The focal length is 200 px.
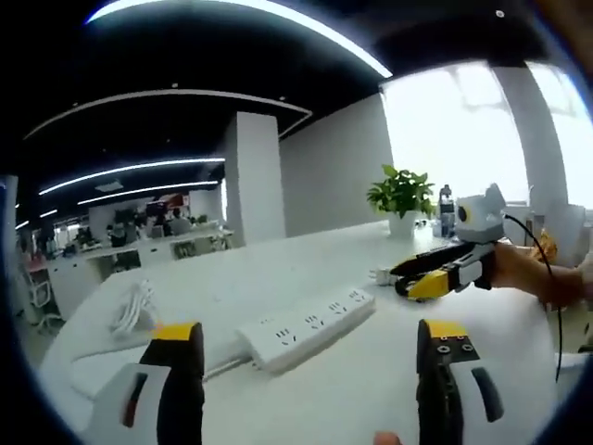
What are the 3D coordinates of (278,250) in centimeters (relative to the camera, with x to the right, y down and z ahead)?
(-11.7, 7.7, 84.7)

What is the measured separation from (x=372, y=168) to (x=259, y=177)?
1845 millimetres

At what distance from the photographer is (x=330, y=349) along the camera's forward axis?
214mm

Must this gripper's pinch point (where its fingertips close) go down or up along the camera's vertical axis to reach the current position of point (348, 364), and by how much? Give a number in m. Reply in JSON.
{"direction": "down", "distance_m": 0.098}

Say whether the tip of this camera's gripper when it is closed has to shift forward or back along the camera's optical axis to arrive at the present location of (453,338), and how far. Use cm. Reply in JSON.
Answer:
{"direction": "back", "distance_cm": 5.9}

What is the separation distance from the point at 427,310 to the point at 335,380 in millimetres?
196

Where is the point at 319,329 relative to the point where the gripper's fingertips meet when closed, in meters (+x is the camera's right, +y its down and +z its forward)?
(0.020, 0.069, 0.098)

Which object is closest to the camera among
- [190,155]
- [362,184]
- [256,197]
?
[362,184]

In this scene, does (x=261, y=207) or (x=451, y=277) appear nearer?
(x=451, y=277)

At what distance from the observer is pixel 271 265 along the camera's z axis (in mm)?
627

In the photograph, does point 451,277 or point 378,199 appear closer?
point 451,277

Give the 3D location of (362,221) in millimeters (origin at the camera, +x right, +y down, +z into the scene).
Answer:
(841, -177, 2795)

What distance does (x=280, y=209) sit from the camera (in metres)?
3.509

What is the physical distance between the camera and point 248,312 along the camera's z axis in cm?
32.4

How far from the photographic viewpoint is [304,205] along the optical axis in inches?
147.37

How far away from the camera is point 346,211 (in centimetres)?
300.7

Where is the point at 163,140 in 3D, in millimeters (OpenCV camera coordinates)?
(-2997, -1957, 2989)

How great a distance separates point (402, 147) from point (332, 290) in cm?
239.6

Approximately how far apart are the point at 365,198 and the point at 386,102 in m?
1.457

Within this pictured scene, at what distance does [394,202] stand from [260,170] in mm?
2779

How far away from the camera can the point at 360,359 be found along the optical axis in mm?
187

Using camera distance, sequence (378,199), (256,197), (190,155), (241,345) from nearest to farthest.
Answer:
(241,345) < (378,199) < (256,197) < (190,155)

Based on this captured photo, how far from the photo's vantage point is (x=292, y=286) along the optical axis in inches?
17.12

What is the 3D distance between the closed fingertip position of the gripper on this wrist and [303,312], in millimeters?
138

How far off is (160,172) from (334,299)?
5.408 metres

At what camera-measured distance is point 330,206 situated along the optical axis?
323.5 centimetres

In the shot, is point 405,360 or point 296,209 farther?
point 296,209
